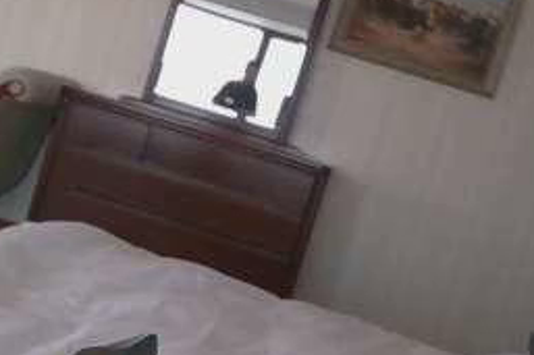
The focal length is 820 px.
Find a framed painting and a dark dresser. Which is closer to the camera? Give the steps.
Framed painting: pixel (429, 11), depth ≈ 371.7 cm
Dark dresser: pixel (198, 192), depth ≈ 331.2 cm
Comparison: 331.2 < 371.7
Answer: dark dresser
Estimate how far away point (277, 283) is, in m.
3.306
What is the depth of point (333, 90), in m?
3.753
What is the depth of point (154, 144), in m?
3.320
